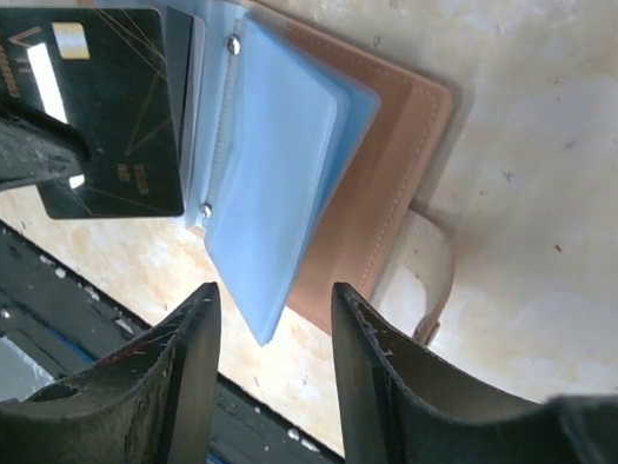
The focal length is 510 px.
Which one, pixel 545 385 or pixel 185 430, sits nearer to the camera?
pixel 185 430

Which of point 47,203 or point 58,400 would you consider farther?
point 47,203

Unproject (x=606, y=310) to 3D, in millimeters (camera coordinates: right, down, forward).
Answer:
(84, 22, 147)

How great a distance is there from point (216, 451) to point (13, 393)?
276mm

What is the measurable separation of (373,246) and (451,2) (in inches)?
3.23

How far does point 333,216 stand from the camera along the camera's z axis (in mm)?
186

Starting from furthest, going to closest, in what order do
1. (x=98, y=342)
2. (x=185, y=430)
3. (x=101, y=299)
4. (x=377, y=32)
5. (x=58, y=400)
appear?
(x=98, y=342)
(x=101, y=299)
(x=377, y=32)
(x=185, y=430)
(x=58, y=400)

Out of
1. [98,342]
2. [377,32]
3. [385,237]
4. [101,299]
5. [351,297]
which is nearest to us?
[351,297]

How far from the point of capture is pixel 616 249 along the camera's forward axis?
0.139 metres

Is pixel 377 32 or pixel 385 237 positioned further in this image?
pixel 385 237

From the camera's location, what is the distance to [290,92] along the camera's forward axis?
0.485 feet

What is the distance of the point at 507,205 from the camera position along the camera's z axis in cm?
15.0

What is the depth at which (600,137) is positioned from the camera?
13.1cm

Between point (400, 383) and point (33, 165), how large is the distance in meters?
0.151

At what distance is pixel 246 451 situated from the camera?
282 millimetres

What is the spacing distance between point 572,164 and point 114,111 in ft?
0.462

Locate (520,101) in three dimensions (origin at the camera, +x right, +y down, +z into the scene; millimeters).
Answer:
(57, -35, 137)

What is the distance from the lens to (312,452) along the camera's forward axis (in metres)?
0.250

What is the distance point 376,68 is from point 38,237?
26.8cm

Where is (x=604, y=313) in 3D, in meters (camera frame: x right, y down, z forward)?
(0.084, 0.023, 0.148)

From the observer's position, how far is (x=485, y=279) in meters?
0.164

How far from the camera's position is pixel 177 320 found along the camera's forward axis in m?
0.108

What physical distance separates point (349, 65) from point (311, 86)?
2.5 centimetres
